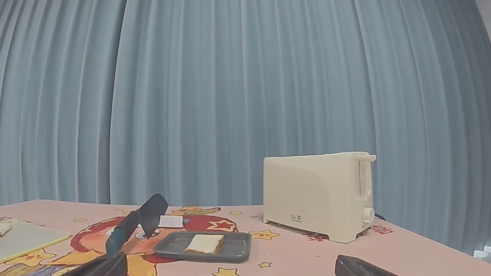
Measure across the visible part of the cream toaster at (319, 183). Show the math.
True span ~ 14.7 cm
Edges: (319, 154), (319, 233)
Span in the image = 233 - 154 = 79 px
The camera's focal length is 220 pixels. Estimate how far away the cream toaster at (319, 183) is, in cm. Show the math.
Distance = focal length * true span / span in the image = 220 * 14.7 / 79 = 40.9 cm
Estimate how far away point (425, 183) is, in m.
1.183
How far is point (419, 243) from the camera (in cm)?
29.5
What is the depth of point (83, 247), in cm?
34.3
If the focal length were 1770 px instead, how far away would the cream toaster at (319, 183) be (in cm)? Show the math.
Distance = focal length * true span / span in the image = 1770 * 14.7 / 79 = 329.4 cm
